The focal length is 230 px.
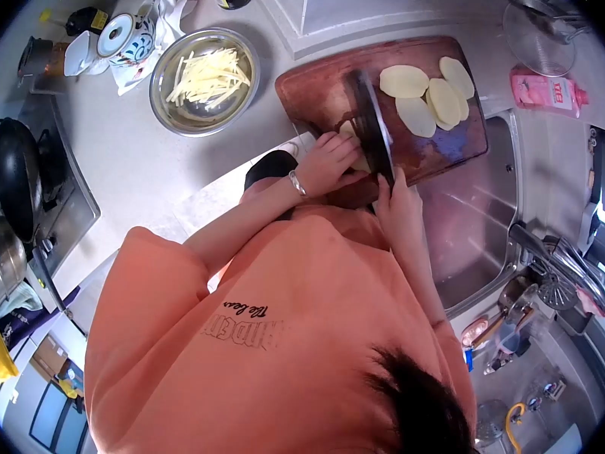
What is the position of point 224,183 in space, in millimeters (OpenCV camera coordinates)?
(-444, -251, 1253)

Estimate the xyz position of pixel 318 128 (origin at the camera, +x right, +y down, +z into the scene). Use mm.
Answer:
(26, -158, 349)

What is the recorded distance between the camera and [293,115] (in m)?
0.342

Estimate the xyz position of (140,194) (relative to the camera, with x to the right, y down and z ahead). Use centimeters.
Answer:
(-34.1, -7.1, 40.1)

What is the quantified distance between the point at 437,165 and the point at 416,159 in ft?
0.166

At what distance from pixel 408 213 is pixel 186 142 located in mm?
389

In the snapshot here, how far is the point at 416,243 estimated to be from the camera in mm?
296

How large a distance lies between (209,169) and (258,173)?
0.191 meters

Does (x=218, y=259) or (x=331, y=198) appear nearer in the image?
(x=218, y=259)

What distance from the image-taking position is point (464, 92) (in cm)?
31.3

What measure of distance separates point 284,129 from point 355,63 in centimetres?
17.1

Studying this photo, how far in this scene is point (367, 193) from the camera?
40.0 centimetres

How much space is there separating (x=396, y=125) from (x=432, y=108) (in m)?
0.085

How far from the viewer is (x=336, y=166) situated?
33.0cm

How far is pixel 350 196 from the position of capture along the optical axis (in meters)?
0.398

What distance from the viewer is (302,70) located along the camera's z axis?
0.311 m

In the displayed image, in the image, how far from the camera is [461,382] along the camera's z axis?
0.193 meters

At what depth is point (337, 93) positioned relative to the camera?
329 millimetres

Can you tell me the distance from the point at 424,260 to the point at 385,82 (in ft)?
0.965
